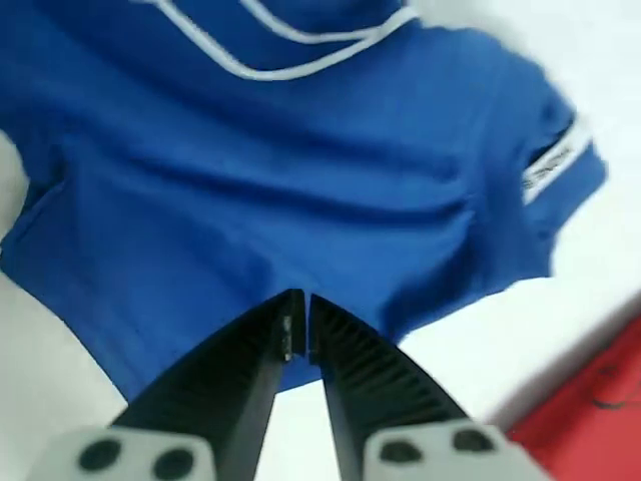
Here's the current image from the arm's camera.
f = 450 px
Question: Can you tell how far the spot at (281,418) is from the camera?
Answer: 20.8 centimetres

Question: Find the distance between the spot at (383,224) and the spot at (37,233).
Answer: 13.0 centimetres

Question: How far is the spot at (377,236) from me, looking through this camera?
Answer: 17.2 centimetres

